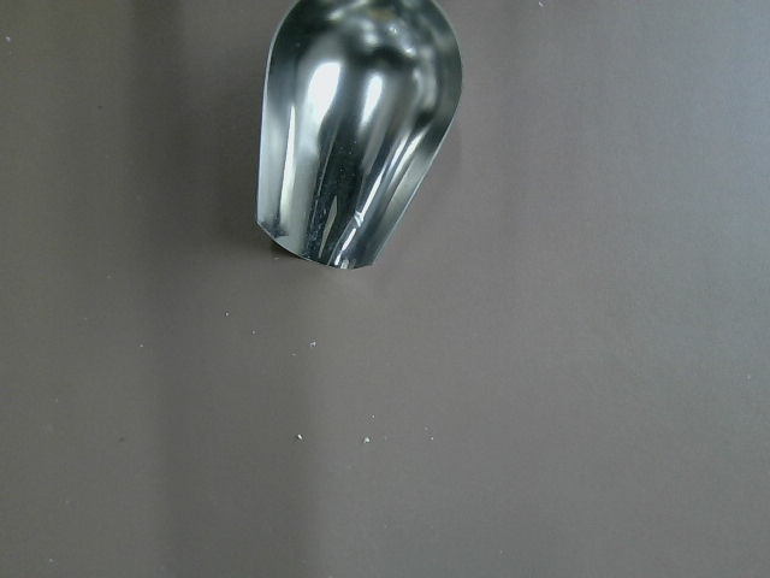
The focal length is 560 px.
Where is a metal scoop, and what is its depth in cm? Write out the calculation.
Position in the image: (360, 133)
Opposite edges: (261, 127), (444, 138)
Size in the image = √((444 - 261)² + (138 - 127)²) = 183 px
Physical size ≈ 9.3 cm
Distance from the camera = focal length · physical size / size in the image = 560 · 9.3 / 183 = 28.5 cm
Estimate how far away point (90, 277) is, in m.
0.32
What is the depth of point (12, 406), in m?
0.33
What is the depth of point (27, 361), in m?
0.33
